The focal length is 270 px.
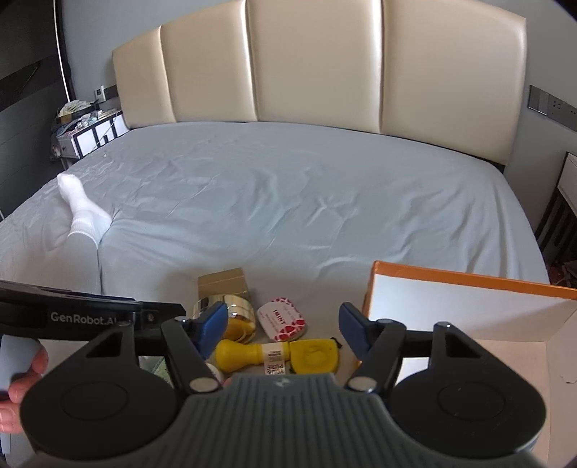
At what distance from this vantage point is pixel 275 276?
394 millimetres

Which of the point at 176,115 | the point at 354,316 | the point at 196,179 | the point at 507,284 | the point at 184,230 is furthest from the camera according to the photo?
the point at 176,115

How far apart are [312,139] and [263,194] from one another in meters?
0.343

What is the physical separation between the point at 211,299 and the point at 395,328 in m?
0.236

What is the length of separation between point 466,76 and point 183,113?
1.148m

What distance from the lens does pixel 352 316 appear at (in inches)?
4.50

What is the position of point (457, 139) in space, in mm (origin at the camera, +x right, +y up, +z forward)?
(546, 327, 685)

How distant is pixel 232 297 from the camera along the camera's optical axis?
0.947 feet

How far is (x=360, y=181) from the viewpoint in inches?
22.86

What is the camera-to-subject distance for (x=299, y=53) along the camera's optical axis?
0.734 metres

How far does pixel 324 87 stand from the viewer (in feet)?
2.581

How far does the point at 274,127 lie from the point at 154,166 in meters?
0.438

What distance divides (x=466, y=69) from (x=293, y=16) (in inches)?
22.18

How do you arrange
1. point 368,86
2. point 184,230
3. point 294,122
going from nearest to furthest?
1. point 184,230
2. point 368,86
3. point 294,122

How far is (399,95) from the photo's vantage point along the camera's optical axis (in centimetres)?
69.1

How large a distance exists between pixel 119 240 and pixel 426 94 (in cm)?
90.6

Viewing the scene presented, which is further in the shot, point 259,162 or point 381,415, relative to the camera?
point 259,162

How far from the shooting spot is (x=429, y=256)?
391 millimetres

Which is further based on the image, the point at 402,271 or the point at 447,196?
the point at 447,196

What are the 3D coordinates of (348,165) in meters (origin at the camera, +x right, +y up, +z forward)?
(0.160, 0.191, 0.645)

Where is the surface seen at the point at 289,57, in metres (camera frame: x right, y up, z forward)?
(0.017, 0.624, 0.756)

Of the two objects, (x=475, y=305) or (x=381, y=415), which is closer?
(x=381, y=415)

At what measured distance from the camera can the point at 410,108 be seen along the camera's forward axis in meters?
0.700
